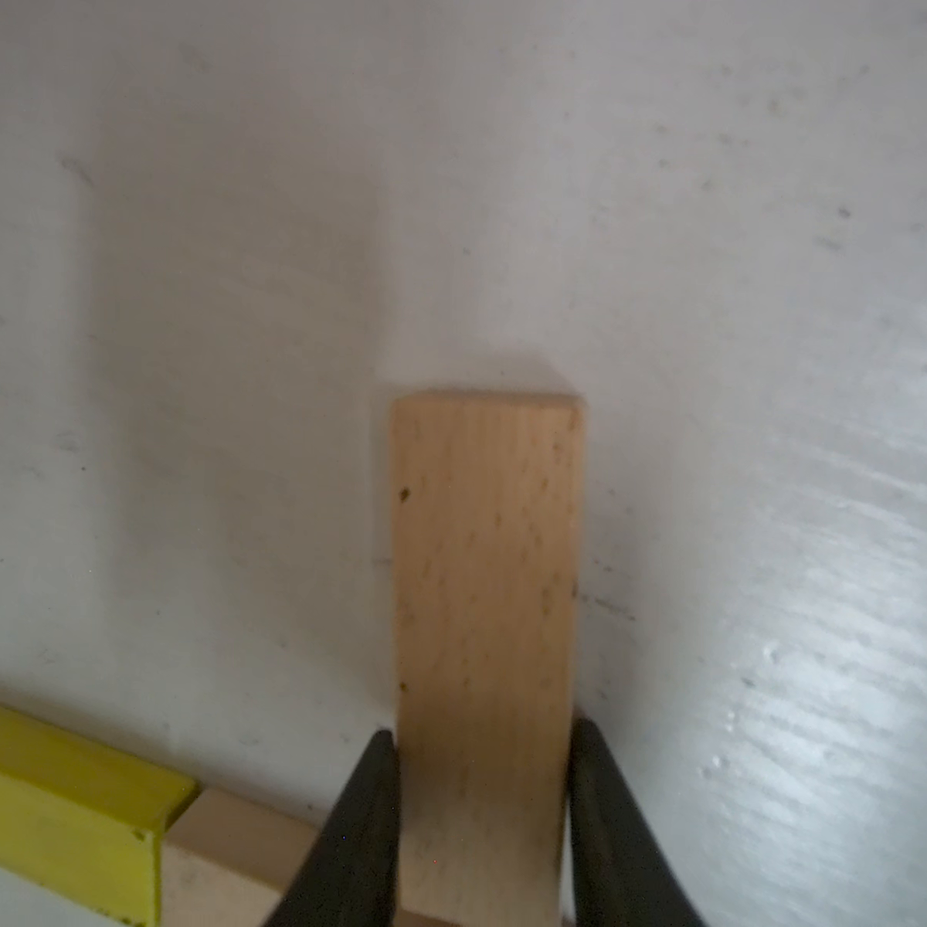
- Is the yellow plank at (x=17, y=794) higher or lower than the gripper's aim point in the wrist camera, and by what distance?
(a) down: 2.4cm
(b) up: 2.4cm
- (a) down: 2.4cm
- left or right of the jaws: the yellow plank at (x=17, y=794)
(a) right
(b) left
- (b) left
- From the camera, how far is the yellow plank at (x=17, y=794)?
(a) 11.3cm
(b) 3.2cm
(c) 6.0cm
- (a) 11.3cm
